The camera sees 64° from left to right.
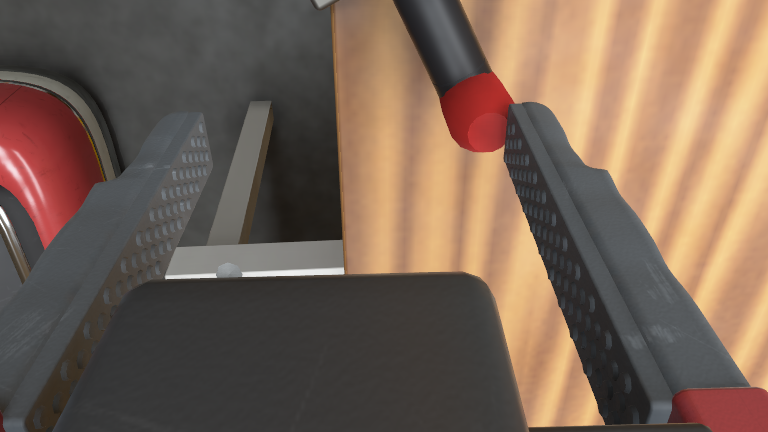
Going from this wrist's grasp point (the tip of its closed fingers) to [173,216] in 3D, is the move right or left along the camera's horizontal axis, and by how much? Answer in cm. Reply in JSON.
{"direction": "left", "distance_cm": 4.0}

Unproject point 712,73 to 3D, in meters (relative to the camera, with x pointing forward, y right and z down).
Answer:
(0.220, 0.119, -0.051)

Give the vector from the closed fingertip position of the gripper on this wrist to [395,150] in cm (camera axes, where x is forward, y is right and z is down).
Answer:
(6.1, 1.2, -0.2)

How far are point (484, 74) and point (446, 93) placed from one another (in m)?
0.012

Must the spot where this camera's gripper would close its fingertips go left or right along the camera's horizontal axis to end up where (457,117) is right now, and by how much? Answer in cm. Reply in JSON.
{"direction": "right", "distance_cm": 2.8}

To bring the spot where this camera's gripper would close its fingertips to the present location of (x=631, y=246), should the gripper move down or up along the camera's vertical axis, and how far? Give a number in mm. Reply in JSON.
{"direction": "down", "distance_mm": 27}

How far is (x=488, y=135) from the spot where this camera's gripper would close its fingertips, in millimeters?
36

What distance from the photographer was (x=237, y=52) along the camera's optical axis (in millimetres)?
979

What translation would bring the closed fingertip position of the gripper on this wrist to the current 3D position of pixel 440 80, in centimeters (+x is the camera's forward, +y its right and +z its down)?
(1.2, 2.4, -1.8)

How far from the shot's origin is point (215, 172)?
3.583ft

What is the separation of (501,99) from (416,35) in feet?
0.100

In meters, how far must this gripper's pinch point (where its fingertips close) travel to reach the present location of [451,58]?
0.036

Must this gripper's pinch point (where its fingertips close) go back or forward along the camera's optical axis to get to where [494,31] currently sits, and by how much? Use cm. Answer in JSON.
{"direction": "forward", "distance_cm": 3.9}

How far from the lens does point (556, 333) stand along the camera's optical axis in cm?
28.5

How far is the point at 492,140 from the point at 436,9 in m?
0.039

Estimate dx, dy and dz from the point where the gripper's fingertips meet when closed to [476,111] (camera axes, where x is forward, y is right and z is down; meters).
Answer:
(-0.002, 0.032, -0.006)

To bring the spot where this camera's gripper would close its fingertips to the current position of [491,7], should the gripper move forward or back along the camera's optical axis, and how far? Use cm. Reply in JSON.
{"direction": "forward", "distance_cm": 3.5}

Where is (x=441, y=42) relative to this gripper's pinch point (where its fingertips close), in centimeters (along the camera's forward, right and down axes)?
(0.4, 2.3, -2.7)

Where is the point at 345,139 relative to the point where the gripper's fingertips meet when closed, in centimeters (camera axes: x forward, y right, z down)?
(5.7, -0.7, -0.6)

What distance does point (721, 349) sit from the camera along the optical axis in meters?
0.086
